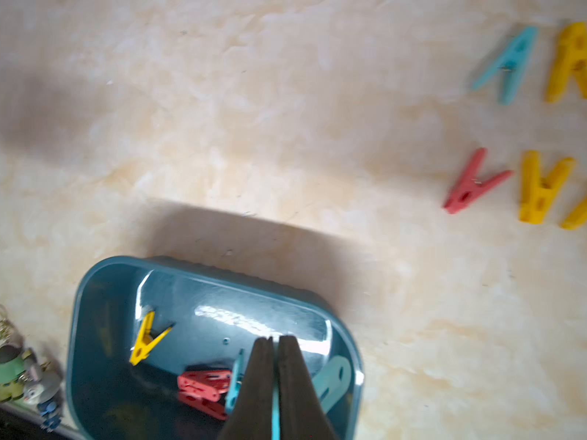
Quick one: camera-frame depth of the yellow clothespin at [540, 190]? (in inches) 7.9 inches
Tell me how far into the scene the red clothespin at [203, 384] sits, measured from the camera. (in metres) 0.250 metres
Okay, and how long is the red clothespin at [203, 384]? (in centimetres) 5.4 centimetres
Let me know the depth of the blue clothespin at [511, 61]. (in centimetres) 20.4 centimetres
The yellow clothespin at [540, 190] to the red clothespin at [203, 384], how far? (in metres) 0.344 metres
